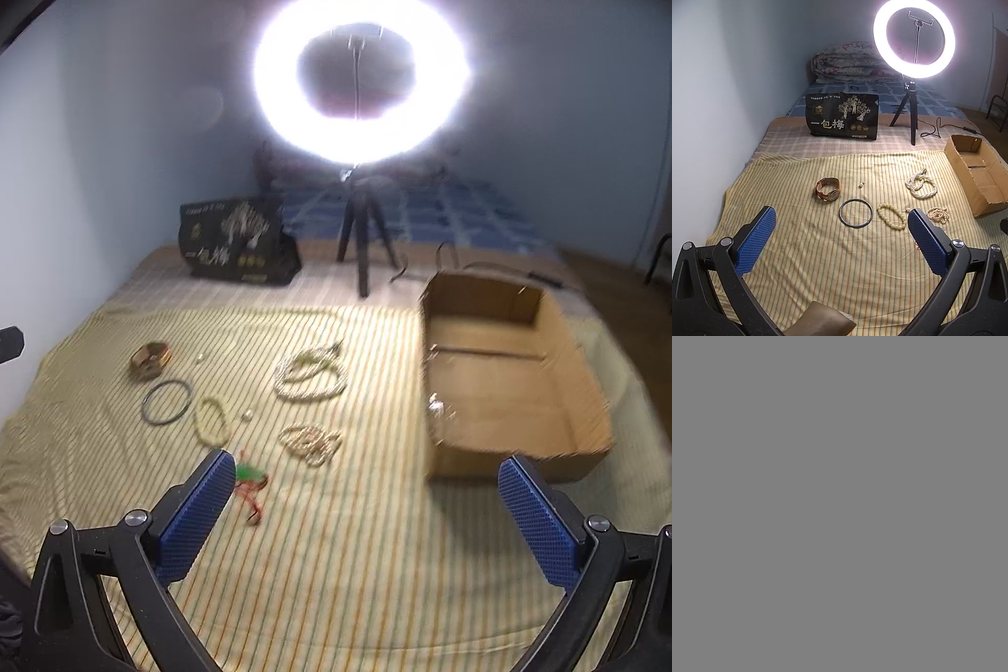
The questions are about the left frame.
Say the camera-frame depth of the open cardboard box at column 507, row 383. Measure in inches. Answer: 12.4 in from the camera.
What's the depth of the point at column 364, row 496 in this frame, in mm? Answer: Looks like 239 mm.
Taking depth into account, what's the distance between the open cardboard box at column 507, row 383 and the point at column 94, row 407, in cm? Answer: Close to 51.8 cm.
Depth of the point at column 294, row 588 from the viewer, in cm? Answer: Around 18.1 cm.
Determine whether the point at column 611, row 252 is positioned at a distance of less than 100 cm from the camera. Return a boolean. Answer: false
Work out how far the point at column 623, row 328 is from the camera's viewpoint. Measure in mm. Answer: I'd estimate 915 mm.
